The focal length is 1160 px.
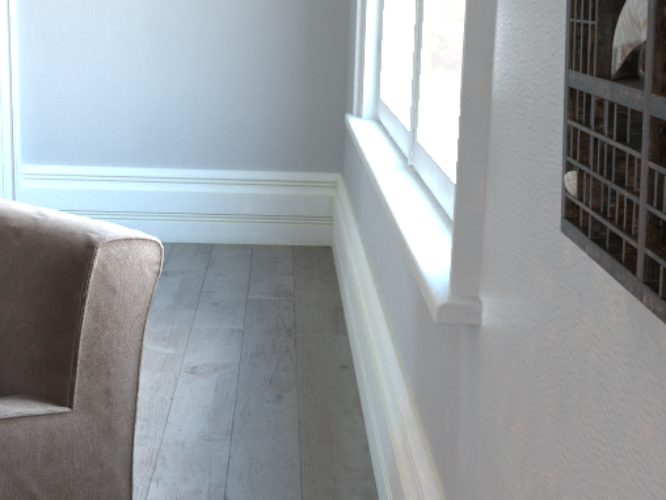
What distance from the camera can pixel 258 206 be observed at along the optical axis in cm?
561

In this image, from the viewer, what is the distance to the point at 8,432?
193 centimetres

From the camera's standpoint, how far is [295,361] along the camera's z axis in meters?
3.91

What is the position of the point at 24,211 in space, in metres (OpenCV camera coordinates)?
(-0.58, -0.07, 2.20)

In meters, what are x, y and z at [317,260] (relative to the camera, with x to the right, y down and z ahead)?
(-0.07, 0.05, 5.36)

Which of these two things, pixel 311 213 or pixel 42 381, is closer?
pixel 42 381

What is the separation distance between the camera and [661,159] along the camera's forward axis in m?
0.78

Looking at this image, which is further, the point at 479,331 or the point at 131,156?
the point at 131,156

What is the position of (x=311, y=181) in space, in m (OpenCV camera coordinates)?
(-0.10, -0.33, 5.61)

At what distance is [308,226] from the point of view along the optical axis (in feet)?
18.5

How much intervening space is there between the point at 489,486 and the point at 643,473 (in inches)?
27.3

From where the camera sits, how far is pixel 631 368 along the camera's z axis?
1002 mm

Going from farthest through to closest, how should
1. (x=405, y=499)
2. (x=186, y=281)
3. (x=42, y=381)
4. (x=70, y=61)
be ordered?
1. (x=70, y=61)
2. (x=186, y=281)
3. (x=405, y=499)
4. (x=42, y=381)

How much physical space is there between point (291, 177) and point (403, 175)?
107 inches

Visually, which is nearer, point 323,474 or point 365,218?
point 323,474

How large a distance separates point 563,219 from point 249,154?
463 centimetres

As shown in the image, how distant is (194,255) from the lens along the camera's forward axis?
5.38 m

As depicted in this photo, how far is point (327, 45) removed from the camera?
549 centimetres

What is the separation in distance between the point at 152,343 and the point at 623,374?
10.4 ft

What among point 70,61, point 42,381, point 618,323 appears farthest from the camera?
point 70,61

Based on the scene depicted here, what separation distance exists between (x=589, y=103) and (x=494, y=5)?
2.53 ft

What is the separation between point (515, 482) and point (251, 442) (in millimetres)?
1809

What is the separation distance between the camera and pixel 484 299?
1.72 meters
